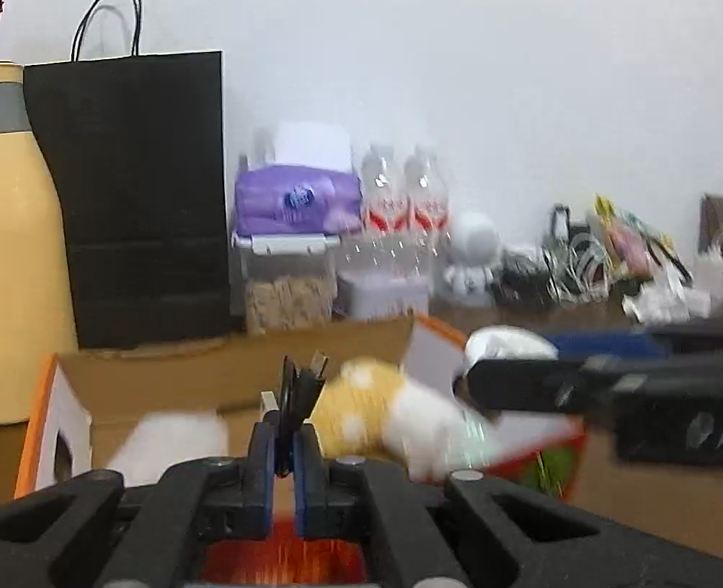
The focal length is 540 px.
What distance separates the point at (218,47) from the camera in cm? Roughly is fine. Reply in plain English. It's about 61 cm away.
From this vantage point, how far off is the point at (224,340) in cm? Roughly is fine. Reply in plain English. It's 43 cm away.
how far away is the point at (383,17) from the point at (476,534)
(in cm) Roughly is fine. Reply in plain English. Somewhere around 74 cm.
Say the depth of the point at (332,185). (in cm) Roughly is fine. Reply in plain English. The point at (332,185) sits about 57 cm away.
